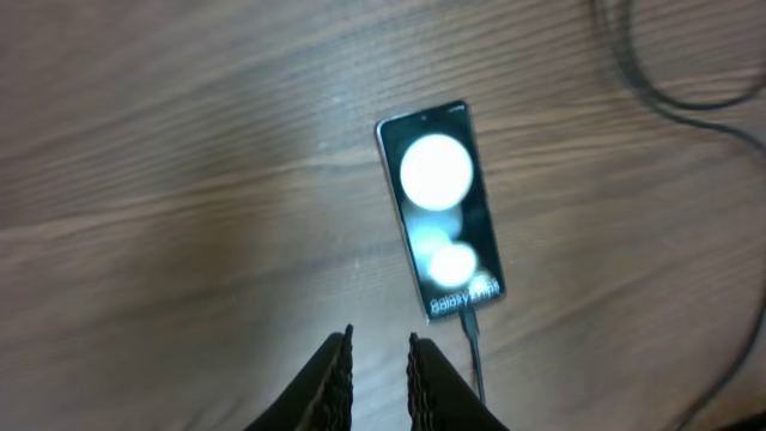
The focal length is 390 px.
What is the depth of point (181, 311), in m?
0.272
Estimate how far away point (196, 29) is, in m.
0.243
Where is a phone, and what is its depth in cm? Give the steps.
Position in the image: (426, 141)
Edge pixels: (420, 111), (468, 304)
Apparent size = √((468 - 420)² + (304 - 111)²) = 199 px
Actual size ≈ 15.5 cm
Distance = focal length · actual size / apparent size = 390 · 15.5 / 199 = 30.4 cm
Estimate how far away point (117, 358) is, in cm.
26.8
